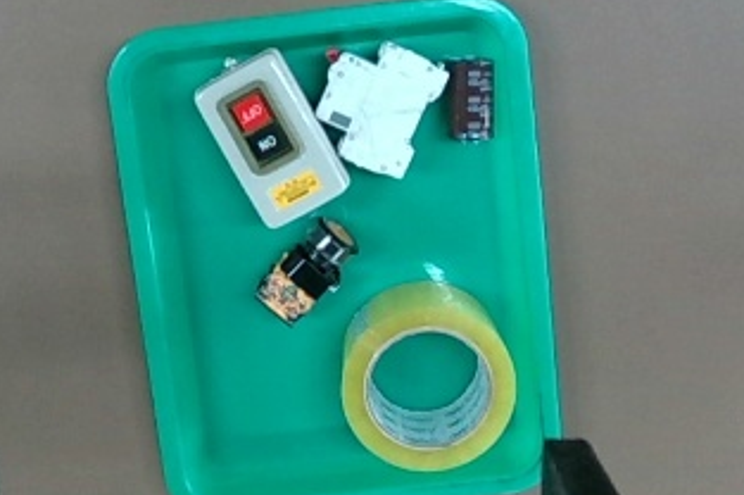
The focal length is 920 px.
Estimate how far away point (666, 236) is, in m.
0.616
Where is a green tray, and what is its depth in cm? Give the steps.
Position in the image: (255, 434)
Edges: (137, 282), (543, 237)
Size in the image = sqrt((543 - 137)^2 + (282 - 237)^2) = 408 px
Actual size: about 26.5 cm
Distance from the camera = focal length * actual size / size in the image = 920 * 26.5 / 408 = 59.8 cm
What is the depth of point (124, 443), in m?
0.636
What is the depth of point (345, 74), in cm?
56.7
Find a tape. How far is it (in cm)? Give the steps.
Position in the image: (445, 436)
Edges: (429, 282), (429, 470)
Size in the image = 470 - 282 = 188 px
Actual size: about 11.8 cm
Distance from the camera = focal length * actual size / size in the image = 920 * 11.8 / 188 = 57.7 cm
